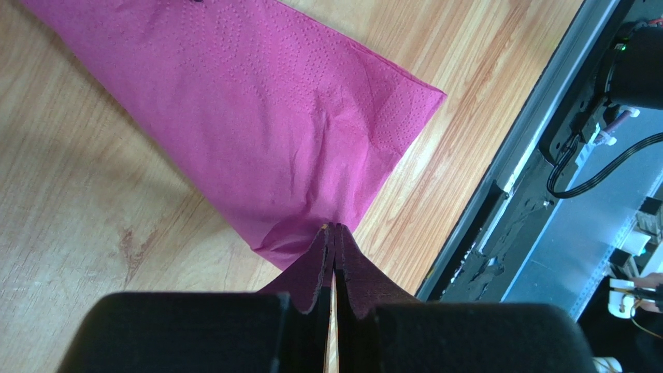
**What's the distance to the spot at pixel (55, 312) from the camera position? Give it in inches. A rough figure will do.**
5in.

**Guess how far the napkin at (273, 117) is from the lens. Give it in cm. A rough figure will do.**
13cm.

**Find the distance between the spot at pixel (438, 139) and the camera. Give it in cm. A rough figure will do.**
21cm.

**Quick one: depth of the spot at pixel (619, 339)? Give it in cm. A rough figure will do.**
69cm.

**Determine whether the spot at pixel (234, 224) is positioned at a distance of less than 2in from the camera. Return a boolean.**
False

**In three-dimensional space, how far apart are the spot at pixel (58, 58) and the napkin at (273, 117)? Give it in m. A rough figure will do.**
0.07m.

